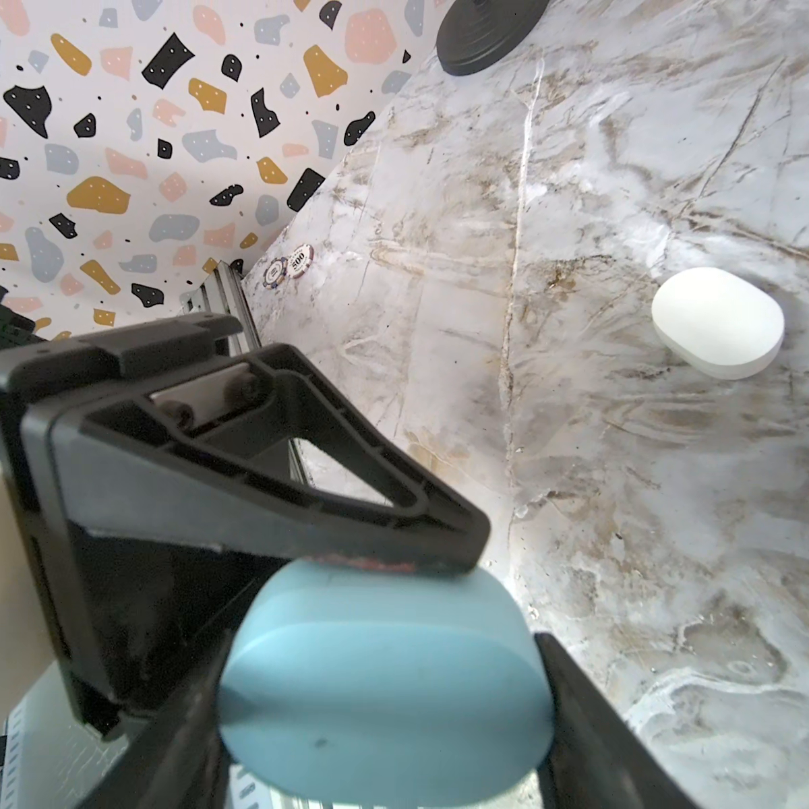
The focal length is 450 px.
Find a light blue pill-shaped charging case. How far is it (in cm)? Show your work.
Position in the image: (378, 673)
Edges: (221, 680), (550, 691)
Apparent span = sqrt((550 - 221)**2 + (691 - 680)**2) = 329 px
Physical span ~ 5.5 cm
Distance = focal length * physical span / apparent span = 450 * 5.5 / 329 = 7.5 cm
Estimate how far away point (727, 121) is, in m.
0.277
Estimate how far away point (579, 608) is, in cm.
23.9
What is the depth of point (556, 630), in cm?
24.2
